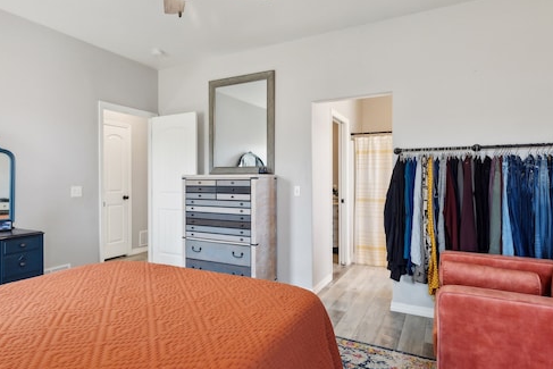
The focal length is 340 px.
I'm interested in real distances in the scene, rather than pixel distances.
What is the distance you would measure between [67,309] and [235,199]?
213 cm

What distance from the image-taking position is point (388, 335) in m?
2.69

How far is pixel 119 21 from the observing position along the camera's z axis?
10.2ft

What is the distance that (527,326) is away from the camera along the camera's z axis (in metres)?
1.53

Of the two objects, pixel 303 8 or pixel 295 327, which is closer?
pixel 295 327

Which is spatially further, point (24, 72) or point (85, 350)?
point (24, 72)

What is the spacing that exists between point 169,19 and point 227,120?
1.24 meters

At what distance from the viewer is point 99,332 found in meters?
1.13

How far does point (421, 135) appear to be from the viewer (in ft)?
9.98

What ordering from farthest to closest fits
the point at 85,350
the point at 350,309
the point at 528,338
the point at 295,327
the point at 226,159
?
the point at 226,159
the point at 350,309
the point at 528,338
the point at 295,327
the point at 85,350

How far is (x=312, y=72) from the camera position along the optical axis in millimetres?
3532

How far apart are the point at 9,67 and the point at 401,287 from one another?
4039 mm

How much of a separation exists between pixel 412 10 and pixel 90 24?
2970mm

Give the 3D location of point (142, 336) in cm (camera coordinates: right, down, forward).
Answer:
(-43, 49, 110)

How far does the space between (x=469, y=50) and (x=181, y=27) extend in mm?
2604

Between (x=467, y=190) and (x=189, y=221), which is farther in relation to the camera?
(x=189, y=221)

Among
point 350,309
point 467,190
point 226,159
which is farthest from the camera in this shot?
point 226,159

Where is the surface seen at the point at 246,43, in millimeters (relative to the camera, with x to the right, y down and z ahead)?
(-324, -1529, 3657)

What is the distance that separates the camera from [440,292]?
1.72m

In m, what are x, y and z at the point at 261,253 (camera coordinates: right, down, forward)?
(-0.15, 0.69, 3.42)

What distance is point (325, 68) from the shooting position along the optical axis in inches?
137

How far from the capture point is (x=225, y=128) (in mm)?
3987

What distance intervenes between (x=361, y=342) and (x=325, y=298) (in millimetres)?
951
